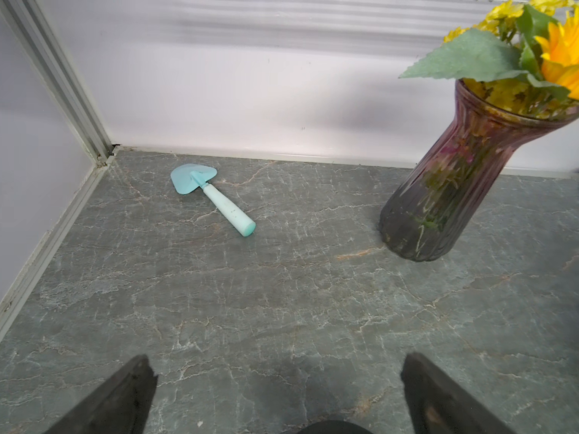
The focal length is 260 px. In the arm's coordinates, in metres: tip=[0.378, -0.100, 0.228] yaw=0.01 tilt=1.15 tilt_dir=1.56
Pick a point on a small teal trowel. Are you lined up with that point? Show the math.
Small teal trowel: pixel (189, 176)
Where the gripper would land, going straight down: (263, 420)
Error right in the image: about -0.129 m
Error up in the image: about 0.305 m
Image right, in the arm's axes = (cos(yaw), sin(yaw)) = (cos(0.01), sin(0.01)) = (1.000, 0.010)
Image up, in the arm's axes = (-sin(yaw), cos(yaw)) = (-0.010, 1.000)
Move = error right * image right + error up * image up = -0.129 * (1.000, 0.010) + 0.305 * (-0.010, 1.000) = (-0.132, 0.304) m
New position = tip + move = (0.378, -0.100) + (-0.132, 0.304) = (0.246, 0.204) m
Distance to move = sqrt((-0.132)^2 + 0.304^2) = 0.331 m
Lined up (within 0.02 m)? 0.331 >= 0.02, so no
